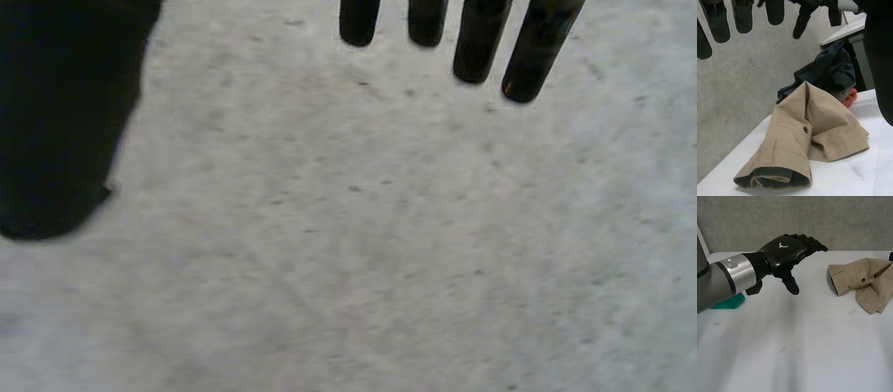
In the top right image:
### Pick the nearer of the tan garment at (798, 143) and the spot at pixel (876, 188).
spot at pixel (876, 188)

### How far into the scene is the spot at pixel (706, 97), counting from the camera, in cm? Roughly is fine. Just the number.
73

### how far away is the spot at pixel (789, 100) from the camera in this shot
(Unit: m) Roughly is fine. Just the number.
0.50

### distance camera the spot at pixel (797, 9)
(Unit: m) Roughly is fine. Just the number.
1.53

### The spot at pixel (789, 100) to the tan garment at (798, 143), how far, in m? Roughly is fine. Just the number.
0.11

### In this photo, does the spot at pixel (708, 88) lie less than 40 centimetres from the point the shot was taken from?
no

